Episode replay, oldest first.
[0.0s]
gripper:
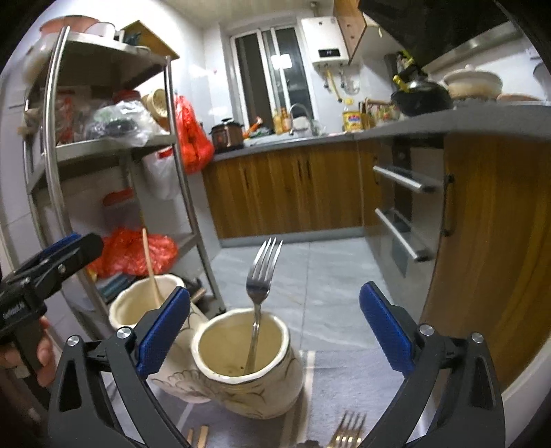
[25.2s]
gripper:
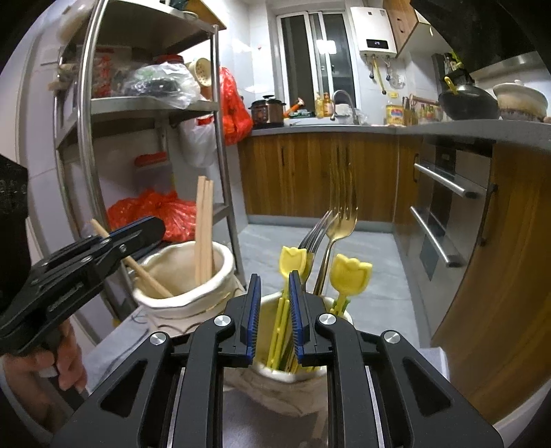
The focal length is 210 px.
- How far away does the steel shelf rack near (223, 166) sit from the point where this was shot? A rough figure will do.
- About 0.8 m.
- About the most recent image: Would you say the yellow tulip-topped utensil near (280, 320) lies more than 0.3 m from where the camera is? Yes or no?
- No.
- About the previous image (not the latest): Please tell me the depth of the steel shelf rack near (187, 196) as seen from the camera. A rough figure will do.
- About 0.8 m.
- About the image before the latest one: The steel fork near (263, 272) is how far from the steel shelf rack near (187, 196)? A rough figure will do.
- About 0.8 m.
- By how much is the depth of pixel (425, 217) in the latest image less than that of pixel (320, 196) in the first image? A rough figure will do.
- 0.8 m.
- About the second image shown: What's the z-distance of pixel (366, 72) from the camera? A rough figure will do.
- About 1.5 m.
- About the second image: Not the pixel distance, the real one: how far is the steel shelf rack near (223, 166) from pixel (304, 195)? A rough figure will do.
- About 0.9 m.
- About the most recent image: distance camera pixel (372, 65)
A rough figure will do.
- About 1.4 m.
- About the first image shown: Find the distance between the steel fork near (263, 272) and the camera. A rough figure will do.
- About 0.2 m.
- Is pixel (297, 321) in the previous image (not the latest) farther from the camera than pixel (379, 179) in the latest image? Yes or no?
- No.
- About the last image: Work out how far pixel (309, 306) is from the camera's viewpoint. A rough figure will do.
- About 0.1 m.
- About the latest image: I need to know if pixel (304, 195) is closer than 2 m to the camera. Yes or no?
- Yes.
